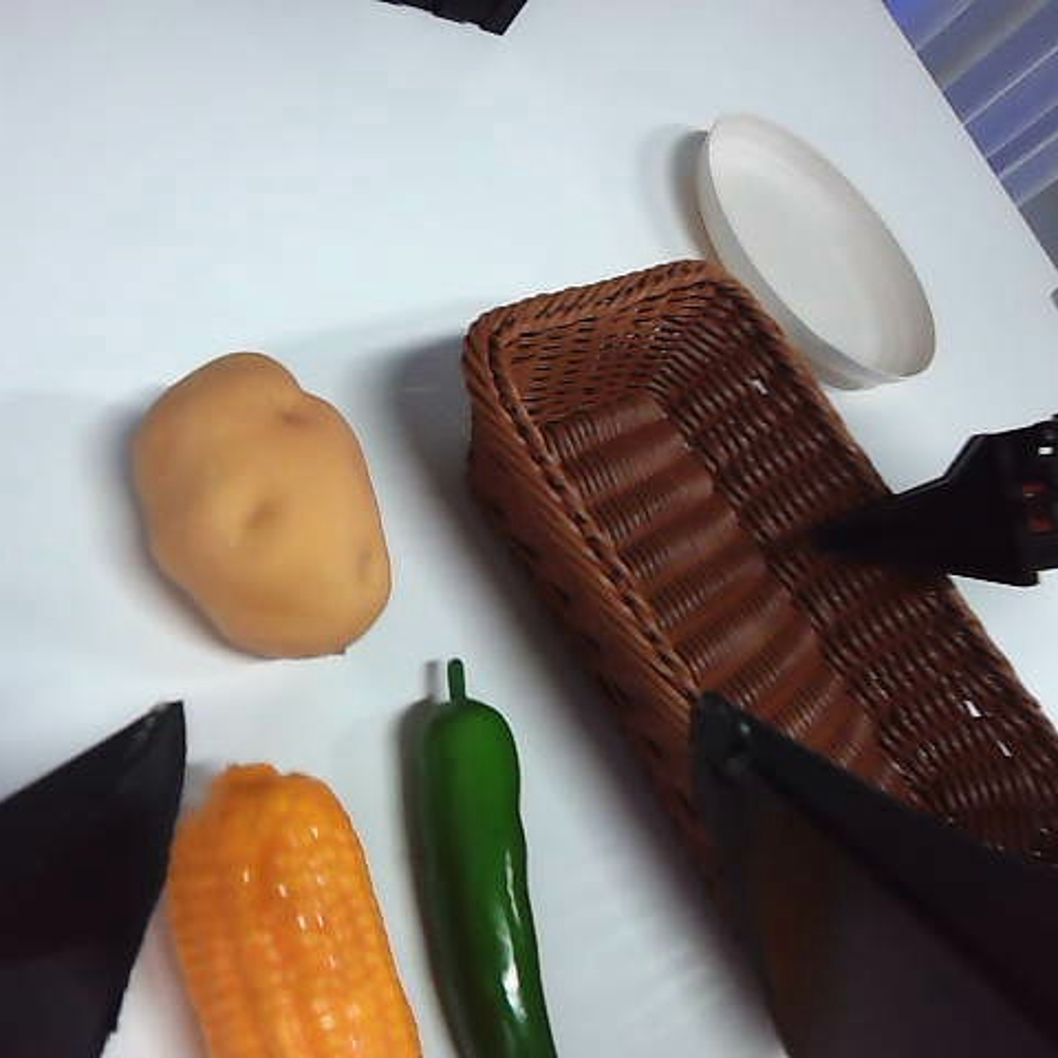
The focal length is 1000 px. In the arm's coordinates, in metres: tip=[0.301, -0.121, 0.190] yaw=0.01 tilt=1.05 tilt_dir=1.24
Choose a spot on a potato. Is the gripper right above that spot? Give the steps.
Potato: pixel (263, 503)
Where the gripper would land: (100, 965)
Gap right in the image ~ 0.007 m
Gap up in the image ~ 0.105 m
Image right, in the arm's axes = (cos(yaw), sin(yaw)) = (cos(0.01), sin(0.01)) = (1.000, 0.010)
Image up, in the arm's axes = (-sin(yaw), cos(yaw)) = (-0.010, 1.000)
Move = gap right * image right + gap up * image up = 0.007 * (1.000, 0.010) + 0.105 * (-0.010, 1.000) = (0.006, 0.105) m
Target = tip + move = (0.301, -0.121) + (0.006, 0.105) = (0.307, -0.016) m
Distance to move = sqrt(0.006**2 + 0.105**2) = 0.105 m
Lined up (within 0.02 m)? 0.105 >= 0.02, so no
